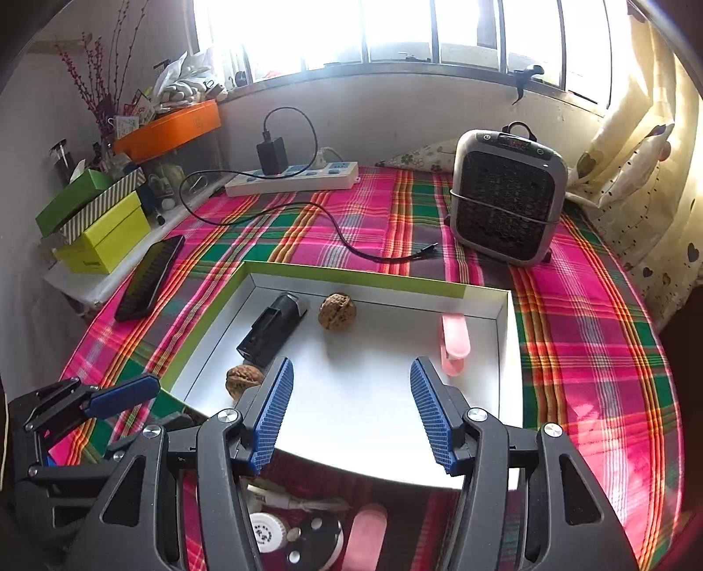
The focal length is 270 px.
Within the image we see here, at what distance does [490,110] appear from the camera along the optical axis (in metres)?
0.380

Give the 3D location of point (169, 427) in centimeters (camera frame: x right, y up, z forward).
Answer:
(-8.9, -6.6, 10.1)

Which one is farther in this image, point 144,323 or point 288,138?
point 288,138

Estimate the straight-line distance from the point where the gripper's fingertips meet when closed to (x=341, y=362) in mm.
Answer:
72

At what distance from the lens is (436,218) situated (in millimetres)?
335

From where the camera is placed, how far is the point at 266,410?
8.2 centimetres

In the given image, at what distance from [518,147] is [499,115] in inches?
12.87

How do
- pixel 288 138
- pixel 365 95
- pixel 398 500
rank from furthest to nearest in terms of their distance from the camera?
1. pixel 288 138
2. pixel 365 95
3. pixel 398 500

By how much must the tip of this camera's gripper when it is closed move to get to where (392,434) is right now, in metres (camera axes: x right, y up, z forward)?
(0.027, -0.054, 0.028)

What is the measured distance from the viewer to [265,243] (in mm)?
327

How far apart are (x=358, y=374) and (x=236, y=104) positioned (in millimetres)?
657

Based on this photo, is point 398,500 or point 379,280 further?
point 379,280

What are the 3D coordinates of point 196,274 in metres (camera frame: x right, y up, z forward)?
(-0.193, 0.026, 0.302)

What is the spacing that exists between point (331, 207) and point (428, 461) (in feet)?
1.108

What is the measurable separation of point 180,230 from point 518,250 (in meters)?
0.504

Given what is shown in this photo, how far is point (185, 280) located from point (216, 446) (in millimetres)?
296

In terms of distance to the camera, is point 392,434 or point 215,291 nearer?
point 392,434

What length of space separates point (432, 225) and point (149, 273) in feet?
1.277

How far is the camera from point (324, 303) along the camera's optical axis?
0.208m

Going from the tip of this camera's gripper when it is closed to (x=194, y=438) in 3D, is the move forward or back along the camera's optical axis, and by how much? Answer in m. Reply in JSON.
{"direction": "back", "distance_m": 0.062}

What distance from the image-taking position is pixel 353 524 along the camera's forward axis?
0.102 metres

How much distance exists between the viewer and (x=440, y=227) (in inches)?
12.47

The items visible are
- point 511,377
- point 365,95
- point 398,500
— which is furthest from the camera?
point 365,95

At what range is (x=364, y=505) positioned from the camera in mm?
126

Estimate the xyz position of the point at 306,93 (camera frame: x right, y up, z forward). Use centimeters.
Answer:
(-9.0, 42.7, 45.4)

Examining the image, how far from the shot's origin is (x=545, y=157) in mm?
168

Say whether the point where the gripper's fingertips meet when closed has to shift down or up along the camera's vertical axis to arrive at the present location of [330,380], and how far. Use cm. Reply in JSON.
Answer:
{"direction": "down", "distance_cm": 2.6}
